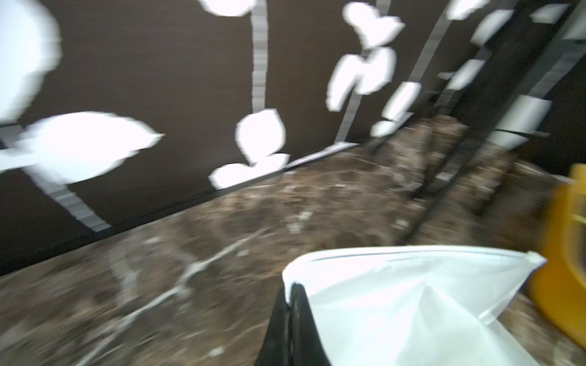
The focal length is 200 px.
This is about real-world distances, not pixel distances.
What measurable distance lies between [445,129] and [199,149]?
0.635 metres

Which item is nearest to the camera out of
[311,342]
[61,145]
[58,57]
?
[311,342]

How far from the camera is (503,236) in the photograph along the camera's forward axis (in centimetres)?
34.3

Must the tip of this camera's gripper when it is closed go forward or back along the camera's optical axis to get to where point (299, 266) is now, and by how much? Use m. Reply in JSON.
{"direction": "back", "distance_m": 0.022}

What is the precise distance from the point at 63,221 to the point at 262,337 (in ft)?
0.896

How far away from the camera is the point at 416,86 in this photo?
482 millimetres

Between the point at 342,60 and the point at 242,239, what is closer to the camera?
the point at 242,239

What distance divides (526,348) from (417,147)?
36.0cm

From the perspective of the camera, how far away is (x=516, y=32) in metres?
0.517

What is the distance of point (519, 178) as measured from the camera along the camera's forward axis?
45.9 centimetres

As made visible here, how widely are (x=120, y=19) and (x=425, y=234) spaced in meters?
0.447

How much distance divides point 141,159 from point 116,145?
0.098ft

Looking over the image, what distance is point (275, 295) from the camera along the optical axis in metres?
0.242

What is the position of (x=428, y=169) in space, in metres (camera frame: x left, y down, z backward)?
(-0.301, -0.016, -0.438)

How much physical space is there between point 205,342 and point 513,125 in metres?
0.849

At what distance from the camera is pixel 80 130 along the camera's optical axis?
21.0cm

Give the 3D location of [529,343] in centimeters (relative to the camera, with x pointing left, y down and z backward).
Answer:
(-28.3, 18.2, -23.9)

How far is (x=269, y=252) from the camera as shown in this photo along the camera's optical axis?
275mm

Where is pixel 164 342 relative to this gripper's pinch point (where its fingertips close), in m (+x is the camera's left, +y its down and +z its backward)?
(0.121, 0.102, -0.106)

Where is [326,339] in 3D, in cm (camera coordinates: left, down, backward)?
(-2.1, 8.1, -11.0)

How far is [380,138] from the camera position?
49.5cm

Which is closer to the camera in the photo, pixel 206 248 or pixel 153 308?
pixel 153 308

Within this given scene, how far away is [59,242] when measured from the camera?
252 mm

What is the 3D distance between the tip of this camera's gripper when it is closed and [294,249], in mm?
192

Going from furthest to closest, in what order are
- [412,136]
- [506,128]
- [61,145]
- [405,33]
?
[506,128] → [412,136] → [405,33] → [61,145]

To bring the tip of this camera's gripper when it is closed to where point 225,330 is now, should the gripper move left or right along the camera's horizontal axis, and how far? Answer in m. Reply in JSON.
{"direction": "left", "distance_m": 0.065}
